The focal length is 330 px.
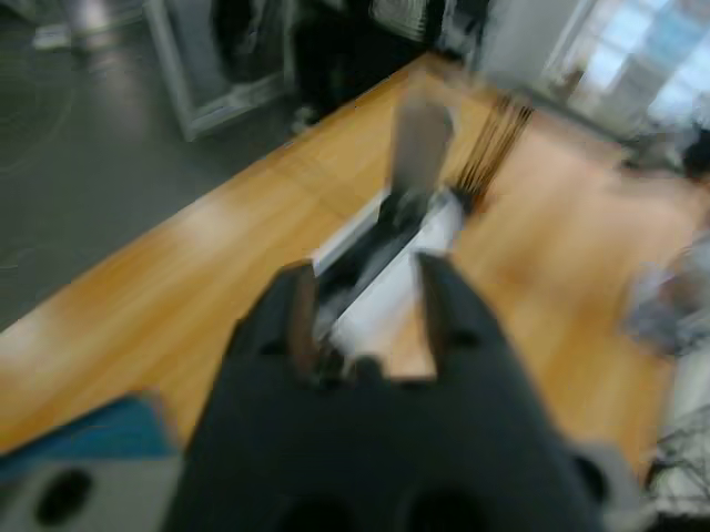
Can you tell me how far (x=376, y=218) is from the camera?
332 millimetres

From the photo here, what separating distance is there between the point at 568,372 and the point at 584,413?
0.060 meters

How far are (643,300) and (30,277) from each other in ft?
6.098

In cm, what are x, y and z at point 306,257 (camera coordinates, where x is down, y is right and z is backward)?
(-5.0, -9.4, -55.4)

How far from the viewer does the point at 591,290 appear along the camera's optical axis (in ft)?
1.916

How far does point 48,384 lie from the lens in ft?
1.379

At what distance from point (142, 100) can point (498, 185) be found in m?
2.003

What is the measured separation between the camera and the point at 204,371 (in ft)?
1.479

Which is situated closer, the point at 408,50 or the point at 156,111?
the point at 408,50

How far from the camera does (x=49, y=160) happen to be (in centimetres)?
149.9

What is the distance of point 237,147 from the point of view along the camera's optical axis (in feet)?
5.505

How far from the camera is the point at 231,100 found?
1796 mm

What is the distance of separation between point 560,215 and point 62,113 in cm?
231.5

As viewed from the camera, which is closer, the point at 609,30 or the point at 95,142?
the point at 95,142

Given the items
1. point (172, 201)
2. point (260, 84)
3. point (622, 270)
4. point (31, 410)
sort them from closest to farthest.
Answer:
point (31, 410)
point (622, 270)
point (172, 201)
point (260, 84)

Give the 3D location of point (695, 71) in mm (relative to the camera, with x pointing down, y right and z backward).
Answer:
(-1184, 1820, -1700)

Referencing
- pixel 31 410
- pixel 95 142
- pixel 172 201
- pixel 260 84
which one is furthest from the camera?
pixel 260 84

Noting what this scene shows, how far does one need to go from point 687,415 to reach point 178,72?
6.580 feet

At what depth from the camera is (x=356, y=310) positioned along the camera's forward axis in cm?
28.7

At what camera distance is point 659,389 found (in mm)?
504

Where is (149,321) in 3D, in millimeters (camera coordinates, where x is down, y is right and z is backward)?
(50, -307, -474)

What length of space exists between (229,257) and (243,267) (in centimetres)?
3.1

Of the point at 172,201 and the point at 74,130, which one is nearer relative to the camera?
the point at 172,201
